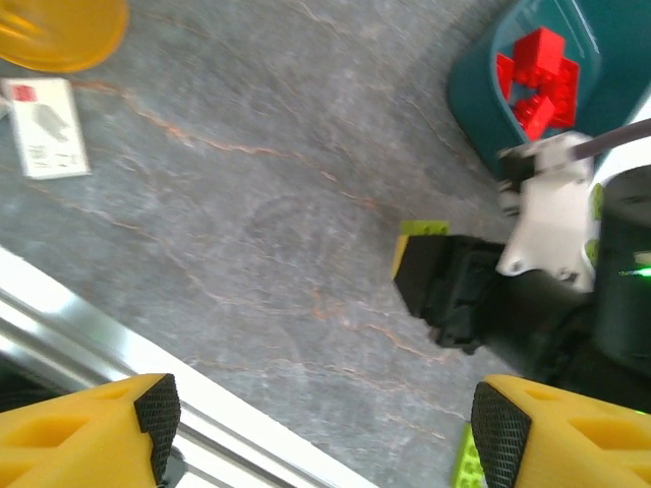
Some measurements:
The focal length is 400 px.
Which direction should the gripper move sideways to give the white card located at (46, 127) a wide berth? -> right
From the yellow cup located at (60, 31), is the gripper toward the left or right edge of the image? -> right
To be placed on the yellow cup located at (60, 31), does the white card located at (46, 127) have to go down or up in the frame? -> up
